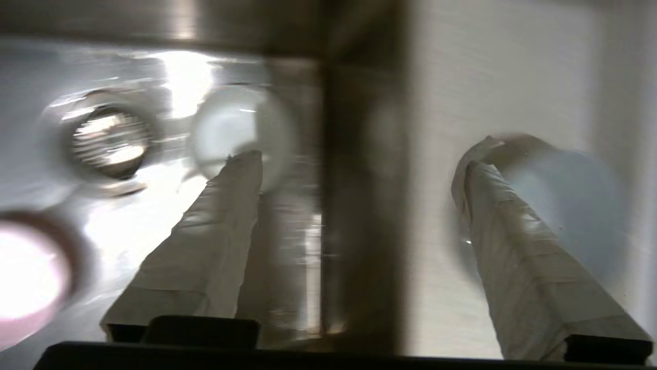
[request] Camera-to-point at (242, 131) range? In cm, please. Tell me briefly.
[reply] Maybe 40.3 centimetres.
